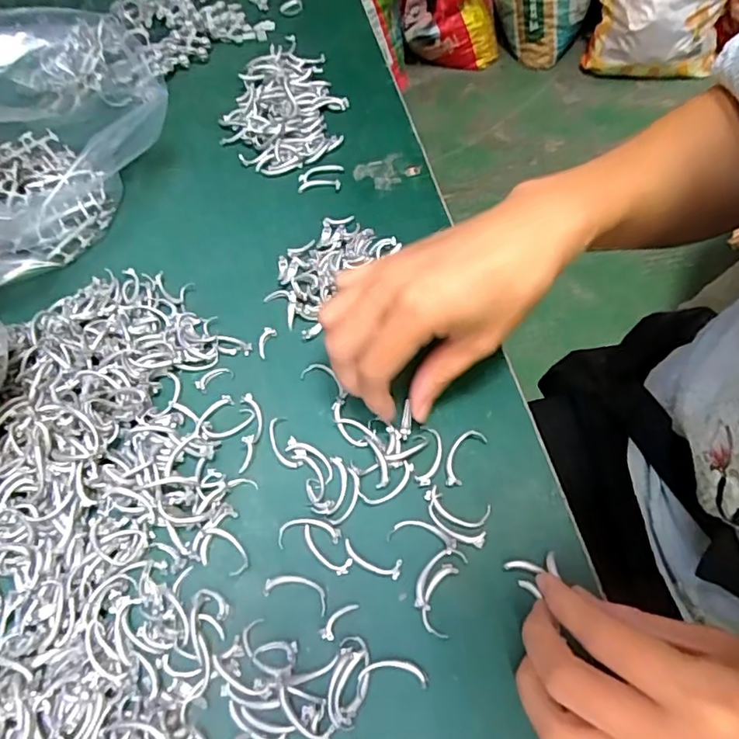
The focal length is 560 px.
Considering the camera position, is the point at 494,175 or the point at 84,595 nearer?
the point at 84,595

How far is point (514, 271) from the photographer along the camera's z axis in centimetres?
25.3

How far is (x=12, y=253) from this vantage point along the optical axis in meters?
0.38

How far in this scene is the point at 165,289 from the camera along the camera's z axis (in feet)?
1.18

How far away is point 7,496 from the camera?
0.29m

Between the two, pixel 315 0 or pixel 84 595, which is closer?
pixel 84 595

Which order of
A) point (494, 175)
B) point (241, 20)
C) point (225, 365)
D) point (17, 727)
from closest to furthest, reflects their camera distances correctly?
point (17, 727), point (225, 365), point (241, 20), point (494, 175)

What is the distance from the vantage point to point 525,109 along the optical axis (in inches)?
61.16

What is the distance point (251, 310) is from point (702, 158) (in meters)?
0.27

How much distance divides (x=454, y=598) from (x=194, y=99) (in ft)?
1.40

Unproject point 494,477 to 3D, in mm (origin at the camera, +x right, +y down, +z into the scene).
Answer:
(63, 54, 282)

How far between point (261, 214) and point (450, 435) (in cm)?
21.0

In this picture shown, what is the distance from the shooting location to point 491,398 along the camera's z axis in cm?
30.2

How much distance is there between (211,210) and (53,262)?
111 millimetres

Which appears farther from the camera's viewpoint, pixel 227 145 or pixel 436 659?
pixel 227 145

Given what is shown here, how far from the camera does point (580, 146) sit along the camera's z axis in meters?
1.54

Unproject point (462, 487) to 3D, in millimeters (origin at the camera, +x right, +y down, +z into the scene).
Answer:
(47, 59, 280)

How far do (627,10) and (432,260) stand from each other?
164.0cm

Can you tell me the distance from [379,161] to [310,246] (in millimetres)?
90

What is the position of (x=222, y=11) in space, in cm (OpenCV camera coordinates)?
(-12.9, -31.3, 48.8)

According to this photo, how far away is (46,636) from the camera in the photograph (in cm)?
25.9

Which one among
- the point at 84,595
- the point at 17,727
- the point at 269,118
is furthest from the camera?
the point at 269,118

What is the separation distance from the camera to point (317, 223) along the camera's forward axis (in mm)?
372
